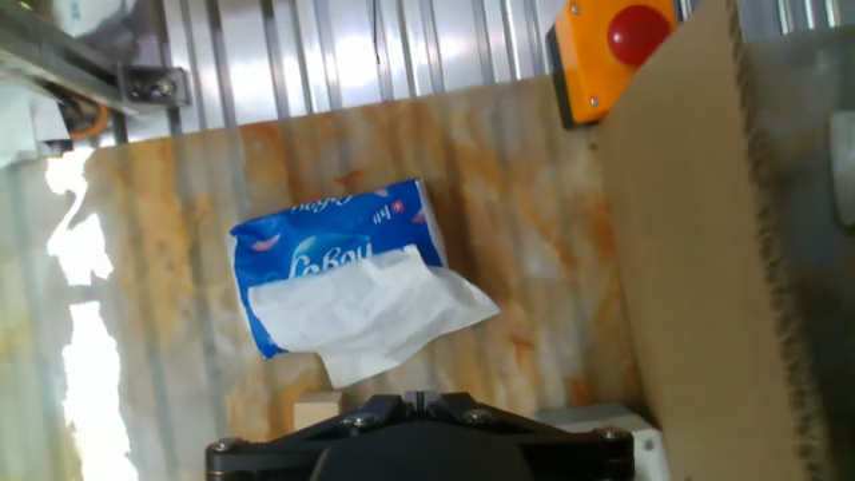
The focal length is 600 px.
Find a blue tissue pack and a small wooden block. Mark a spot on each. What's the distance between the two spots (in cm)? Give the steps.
Blue tissue pack: at (334, 231), depth ≈ 40.9 cm
Small wooden block: at (318, 405), depth ≈ 42.2 cm
Difference across the image ≈ 12.2 cm
Depth difference = 42.2 - 40.9 = 1.3 cm
Straight-line distance = sqrt(difference across the image^2 + depth difference^2) = sqrt(12.2^2 + 1.3^2) = 12.3 cm
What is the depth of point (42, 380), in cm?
44.1
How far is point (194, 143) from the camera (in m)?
0.450
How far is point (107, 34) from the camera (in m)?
0.427
